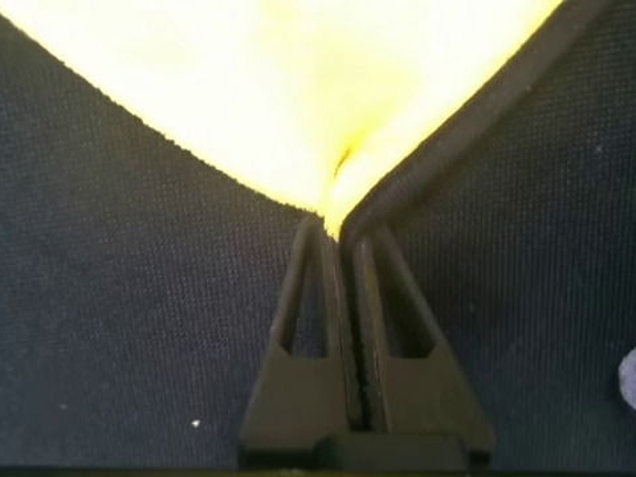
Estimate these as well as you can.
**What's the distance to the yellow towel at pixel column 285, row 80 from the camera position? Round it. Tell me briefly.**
Around 5 inches.

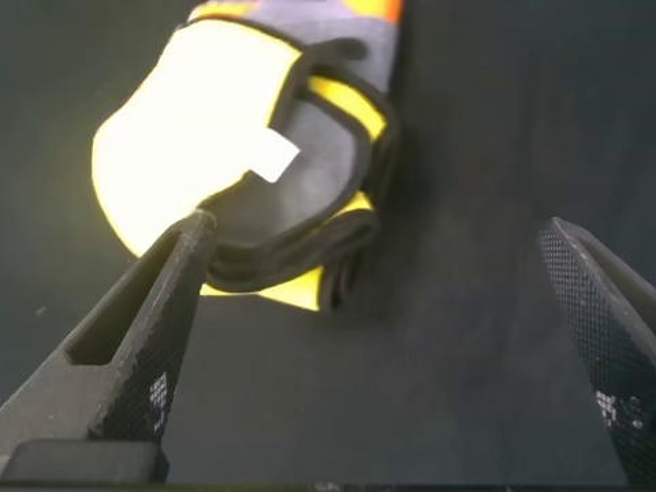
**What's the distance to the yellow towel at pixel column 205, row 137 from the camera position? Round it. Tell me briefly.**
Around 10 inches.

